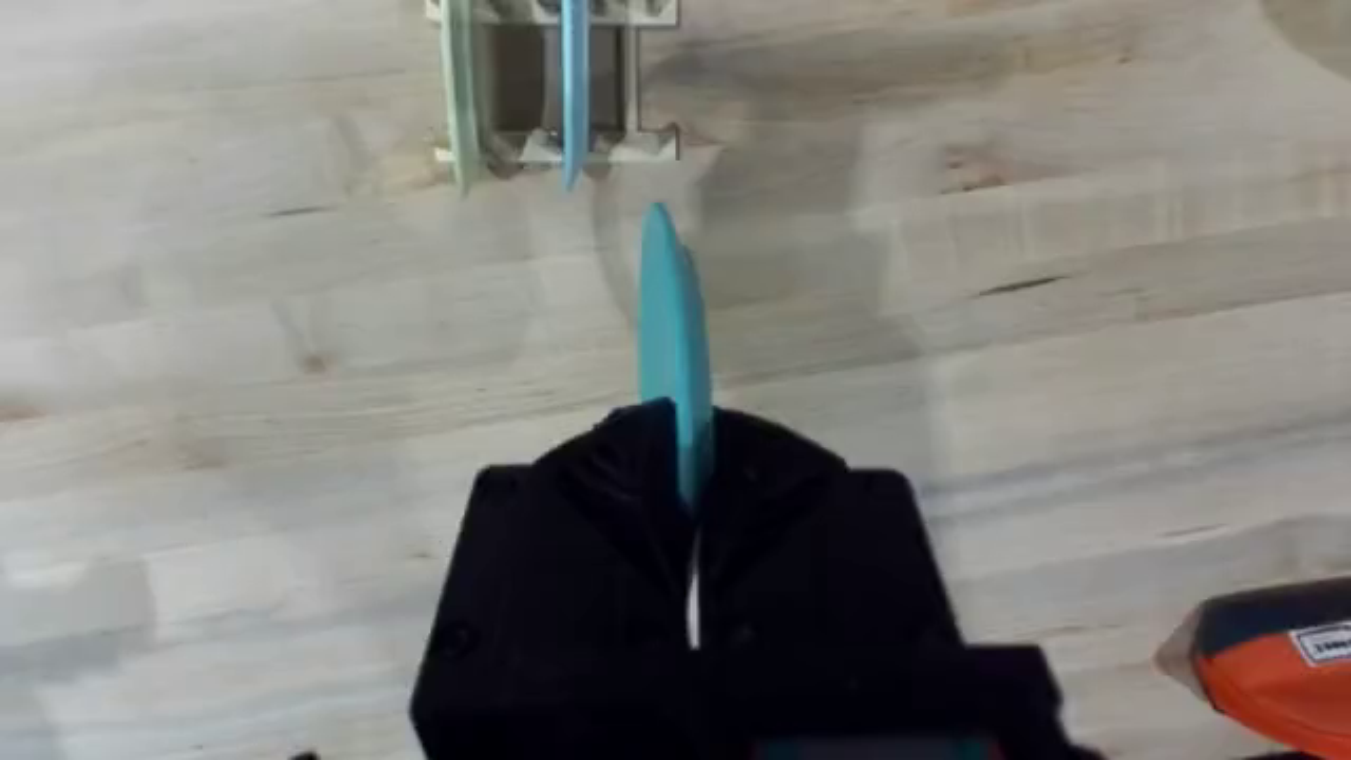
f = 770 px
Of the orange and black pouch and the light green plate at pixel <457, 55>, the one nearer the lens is the light green plate.
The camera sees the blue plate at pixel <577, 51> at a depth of 300 mm.
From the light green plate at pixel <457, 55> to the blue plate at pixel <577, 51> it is 46 mm.
